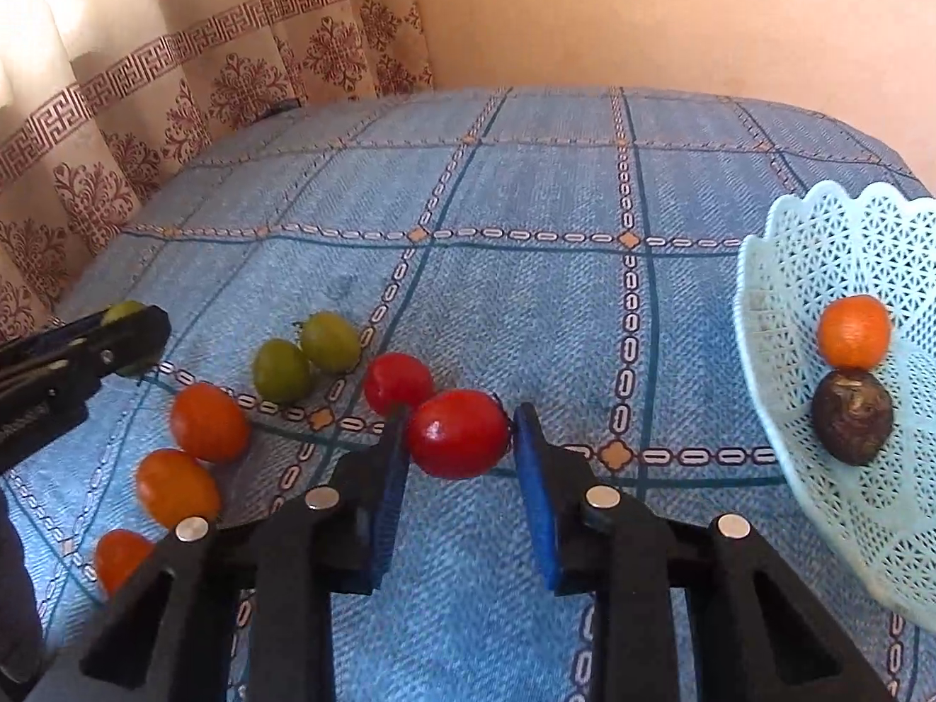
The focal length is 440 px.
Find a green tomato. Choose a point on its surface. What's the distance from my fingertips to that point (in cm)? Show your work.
Where the fingertips would meet: at (462, 427), depth: about 12.9 cm
Green tomato: at (327, 337), depth: about 19.4 cm
Ahead = object depth - fingertip depth = 19.4 - 12.9 = 6.5 cm
Right of the fingertips: about -6.1 cm
Down from the fingertips: about -2.3 cm
Straight-line distance = sqrt(ahead^2 + right^2 + down^2) = sqrt(6.5^2 + (-6.1)^2 + (-2.3)^2) = 9.2 cm
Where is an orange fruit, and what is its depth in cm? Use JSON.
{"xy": [209, 423], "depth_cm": 16.0}
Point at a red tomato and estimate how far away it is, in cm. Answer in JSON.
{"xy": [457, 433], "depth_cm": 10.8}
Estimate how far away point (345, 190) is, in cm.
32.0
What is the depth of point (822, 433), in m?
0.119
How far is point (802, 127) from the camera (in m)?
0.297
